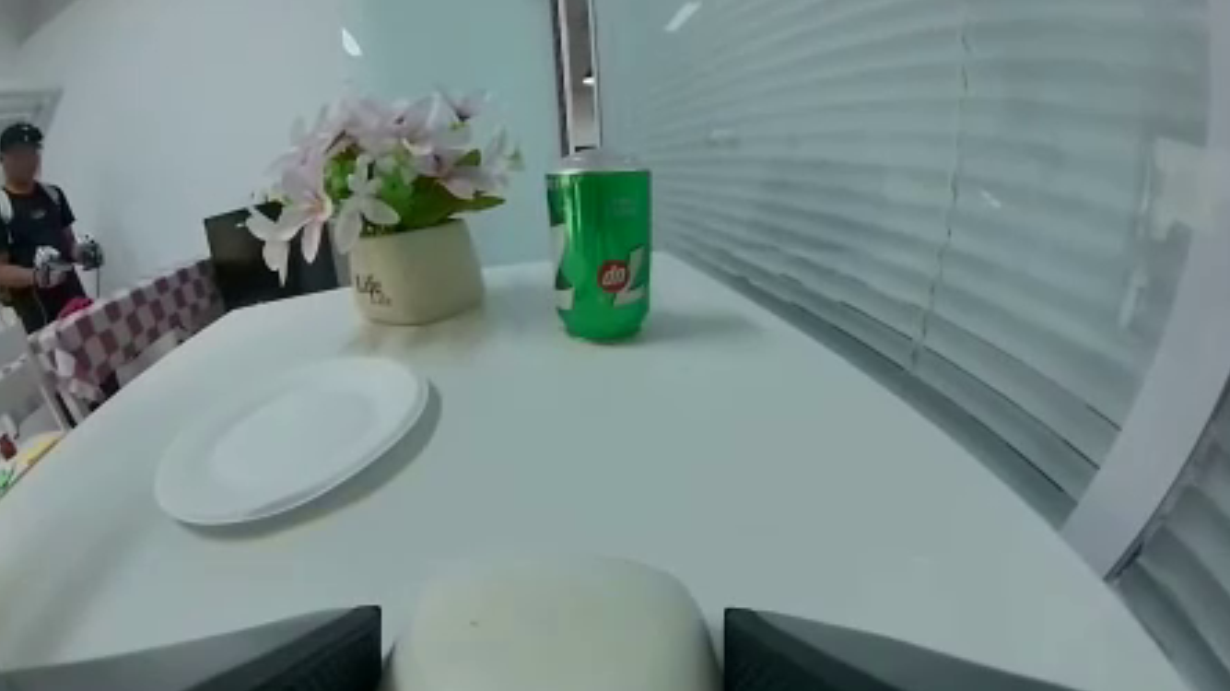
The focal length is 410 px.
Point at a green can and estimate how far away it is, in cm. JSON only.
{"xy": [598, 197], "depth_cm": 22.3}
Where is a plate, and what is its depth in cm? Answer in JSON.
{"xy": [286, 443], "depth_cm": 19.8}
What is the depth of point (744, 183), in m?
0.411
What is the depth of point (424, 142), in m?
0.256
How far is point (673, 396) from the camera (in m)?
0.211
